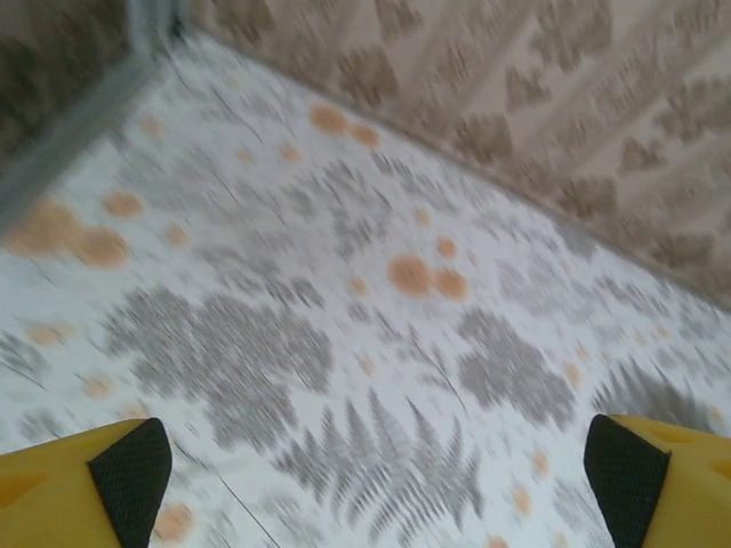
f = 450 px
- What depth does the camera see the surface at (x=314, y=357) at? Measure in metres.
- 0.33m
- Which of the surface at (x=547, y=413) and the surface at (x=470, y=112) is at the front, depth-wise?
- The surface at (x=547, y=413)
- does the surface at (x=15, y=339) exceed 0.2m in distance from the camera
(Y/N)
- Y
